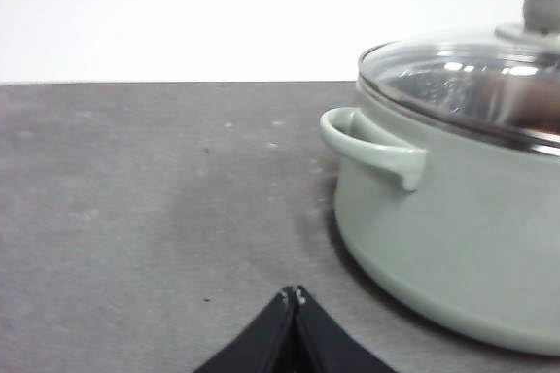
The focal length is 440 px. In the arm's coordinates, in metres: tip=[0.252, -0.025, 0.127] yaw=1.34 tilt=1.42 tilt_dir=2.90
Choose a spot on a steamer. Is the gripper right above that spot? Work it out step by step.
Steamer: pixel (471, 201)
Spot straight below the gripper: below the picture
Gap right in the picture ≈ 0.091 m
Gap up in the picture ≈ 0.094 m
Picture right, in the arm's axes = (cos(yaw), sin(yaw)) = (cos(1.34), sin(1.34)) = (0.229, 0.973)
Picture up, in the arm's axes = (-sin(yaw), cos(yaw)) = (-0.973, 0.229)
Move = gap right * picture right + gap up * picture up = 0.091 * (0.229, 0.973) + 0.094 * (-0.973, 0.229) = (-0.071, 0.110) m
Goal = tip + move = (0.252, -0.025) + (-0.071, 0.110) = (0.181, 0.085) m
Distance to move = sqrt((-0.071)^2 + 0.110^2) = 0.131 m
Lined up (within 0.02 m)? 0.131 >= 0.02, so no
